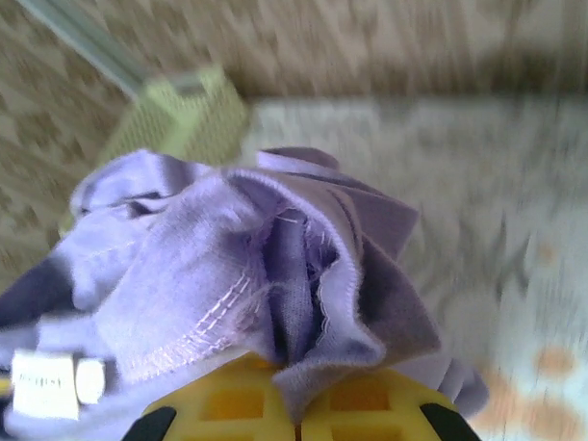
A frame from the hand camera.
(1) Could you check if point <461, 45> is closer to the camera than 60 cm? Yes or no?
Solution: yes
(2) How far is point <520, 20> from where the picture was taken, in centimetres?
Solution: 31.6 cm
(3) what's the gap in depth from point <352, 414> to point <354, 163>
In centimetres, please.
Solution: 37.5 cm
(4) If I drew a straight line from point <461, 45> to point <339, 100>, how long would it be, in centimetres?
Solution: 17.4 cm
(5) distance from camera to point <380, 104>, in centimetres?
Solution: 45.8 cm
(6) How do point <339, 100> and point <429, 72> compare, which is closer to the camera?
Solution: point <429, 72>
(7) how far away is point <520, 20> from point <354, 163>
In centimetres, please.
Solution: 20.0 cm
